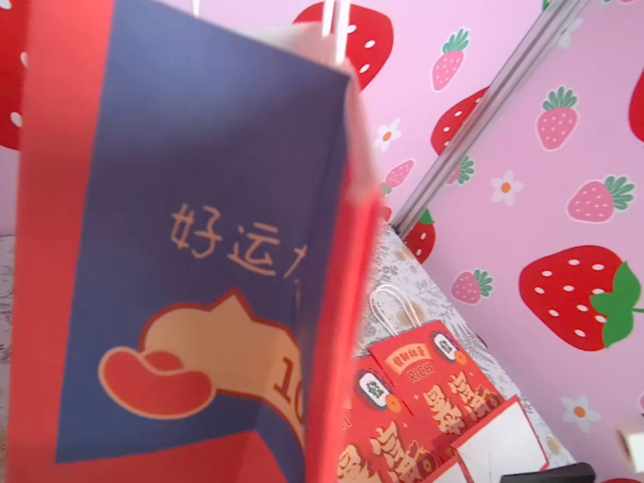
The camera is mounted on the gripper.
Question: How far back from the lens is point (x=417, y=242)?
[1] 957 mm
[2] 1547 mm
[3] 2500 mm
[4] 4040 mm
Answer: 1

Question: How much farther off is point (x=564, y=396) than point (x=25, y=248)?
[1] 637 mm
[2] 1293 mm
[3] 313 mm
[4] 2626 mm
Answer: 1

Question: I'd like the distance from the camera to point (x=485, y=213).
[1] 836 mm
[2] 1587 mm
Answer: 1

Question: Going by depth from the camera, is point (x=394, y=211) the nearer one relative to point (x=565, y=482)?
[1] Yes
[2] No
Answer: 2

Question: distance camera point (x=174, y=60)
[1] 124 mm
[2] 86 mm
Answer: 2

